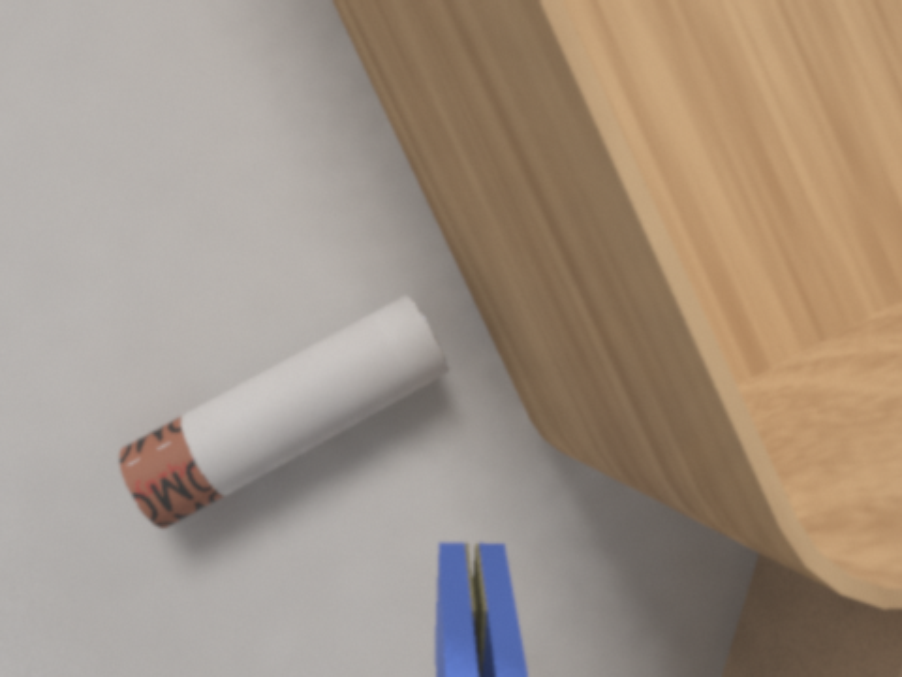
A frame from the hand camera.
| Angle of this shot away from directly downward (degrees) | 10 degrees |
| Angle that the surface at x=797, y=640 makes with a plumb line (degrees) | 0 degrees |
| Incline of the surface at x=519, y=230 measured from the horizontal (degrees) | 90 degrees |
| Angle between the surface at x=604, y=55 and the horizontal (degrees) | 0 degrees |
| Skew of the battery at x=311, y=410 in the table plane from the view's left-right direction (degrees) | 28 degrees |
